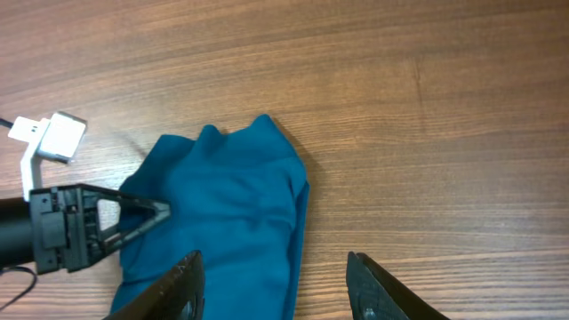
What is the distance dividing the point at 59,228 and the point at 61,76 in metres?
0.29

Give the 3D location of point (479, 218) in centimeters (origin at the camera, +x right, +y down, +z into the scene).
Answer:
(19.7, 5.9, 28.5)

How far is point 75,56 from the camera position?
0.41 metres

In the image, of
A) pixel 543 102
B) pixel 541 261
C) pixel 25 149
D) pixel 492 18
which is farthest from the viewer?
pixel 25 149

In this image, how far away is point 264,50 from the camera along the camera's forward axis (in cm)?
36.7

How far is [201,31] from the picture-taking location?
1.276 ft

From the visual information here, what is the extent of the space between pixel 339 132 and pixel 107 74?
0.33 metres

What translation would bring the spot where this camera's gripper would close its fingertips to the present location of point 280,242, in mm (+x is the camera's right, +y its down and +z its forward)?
(-1, 51, 203)

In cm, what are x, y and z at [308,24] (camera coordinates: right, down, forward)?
(3.5, -17.2, 36.7)

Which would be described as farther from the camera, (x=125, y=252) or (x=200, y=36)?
(x=200, y=36)

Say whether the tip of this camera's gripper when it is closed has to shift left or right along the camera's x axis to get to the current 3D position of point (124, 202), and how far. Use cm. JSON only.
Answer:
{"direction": "left", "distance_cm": 13.8}

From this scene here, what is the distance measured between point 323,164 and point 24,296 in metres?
0.38

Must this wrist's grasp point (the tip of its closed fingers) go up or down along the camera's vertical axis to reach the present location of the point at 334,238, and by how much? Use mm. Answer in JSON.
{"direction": "down", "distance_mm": 48}

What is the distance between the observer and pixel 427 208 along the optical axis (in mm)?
294

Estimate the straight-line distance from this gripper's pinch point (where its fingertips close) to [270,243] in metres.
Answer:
0.21

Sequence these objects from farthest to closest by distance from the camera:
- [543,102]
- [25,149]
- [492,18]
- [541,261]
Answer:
[25,149] → [492,18] → [543,102] → [541,261]

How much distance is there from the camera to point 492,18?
0.33m

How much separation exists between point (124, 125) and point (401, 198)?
1.139 ft

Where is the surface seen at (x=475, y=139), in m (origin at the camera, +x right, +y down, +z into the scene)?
(0.205, -0.021, 0.304)

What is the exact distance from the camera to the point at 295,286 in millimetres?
286

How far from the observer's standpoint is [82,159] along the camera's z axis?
36.9 centimetres

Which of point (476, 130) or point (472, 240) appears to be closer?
point (472, 240)

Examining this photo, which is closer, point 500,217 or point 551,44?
point 500,217

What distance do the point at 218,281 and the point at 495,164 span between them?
0.31 metres

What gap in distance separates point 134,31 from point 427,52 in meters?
0.39

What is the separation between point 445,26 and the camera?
1.112 feet

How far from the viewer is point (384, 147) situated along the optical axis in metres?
0.32
